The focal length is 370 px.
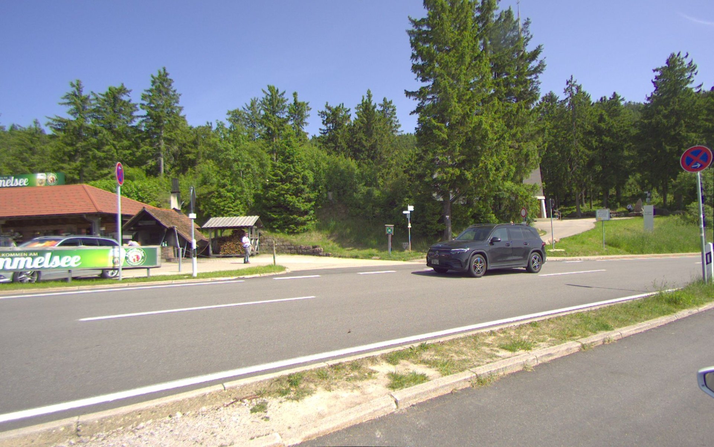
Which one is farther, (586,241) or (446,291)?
(586,241)

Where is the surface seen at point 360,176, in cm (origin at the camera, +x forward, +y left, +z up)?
(3523, -10, 457)

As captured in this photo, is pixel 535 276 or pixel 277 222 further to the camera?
pixel 277 222

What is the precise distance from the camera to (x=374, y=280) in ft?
32.3

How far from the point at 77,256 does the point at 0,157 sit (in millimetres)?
61138

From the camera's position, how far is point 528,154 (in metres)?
30.3

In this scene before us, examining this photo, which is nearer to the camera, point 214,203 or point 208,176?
point 214,203

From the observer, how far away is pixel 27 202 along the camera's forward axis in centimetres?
2583

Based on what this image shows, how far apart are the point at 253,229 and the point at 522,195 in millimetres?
21184

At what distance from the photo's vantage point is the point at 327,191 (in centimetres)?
3193

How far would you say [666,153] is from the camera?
51.6 m

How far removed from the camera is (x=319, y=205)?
3128 cm

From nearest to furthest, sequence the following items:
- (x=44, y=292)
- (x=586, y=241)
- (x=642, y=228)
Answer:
(x=44, y=292)
(x=586, y=241)
(x=642, y=228)

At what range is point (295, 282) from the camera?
9.34 metres

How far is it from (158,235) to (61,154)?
42.8 meters

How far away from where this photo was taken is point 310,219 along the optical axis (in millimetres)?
30160

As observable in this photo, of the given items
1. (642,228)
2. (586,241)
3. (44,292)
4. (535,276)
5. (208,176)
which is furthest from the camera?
(208,176)

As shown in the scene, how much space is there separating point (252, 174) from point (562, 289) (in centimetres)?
3157

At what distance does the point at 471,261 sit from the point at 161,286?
8.69 meters

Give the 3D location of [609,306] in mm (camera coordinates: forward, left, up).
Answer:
(6484, -4422, -1367)

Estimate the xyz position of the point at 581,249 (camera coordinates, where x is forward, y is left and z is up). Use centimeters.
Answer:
(2433, -1470, -147)

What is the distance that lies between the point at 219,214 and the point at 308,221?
680 cm

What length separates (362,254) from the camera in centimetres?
2475
